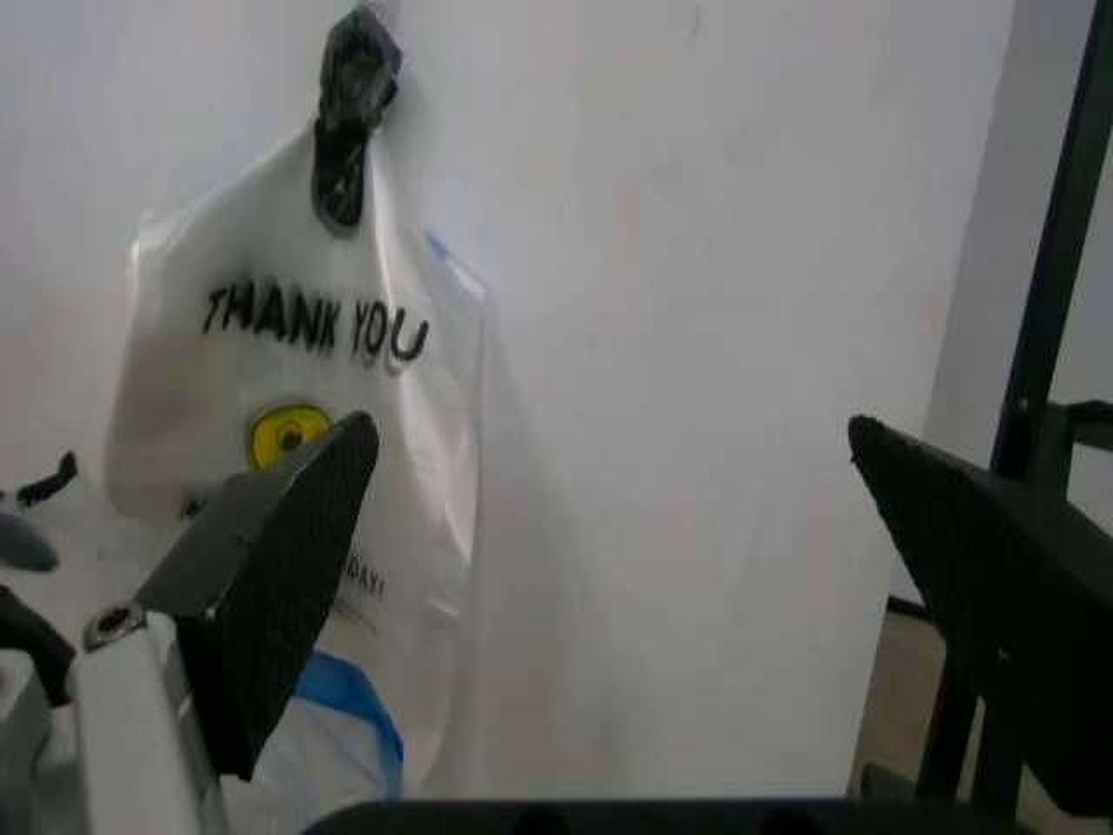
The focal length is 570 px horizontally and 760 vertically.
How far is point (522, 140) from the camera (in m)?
0.464
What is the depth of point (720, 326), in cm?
46.6
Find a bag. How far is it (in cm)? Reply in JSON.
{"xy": [284, 313], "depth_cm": 47.3}
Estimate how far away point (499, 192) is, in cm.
46.6
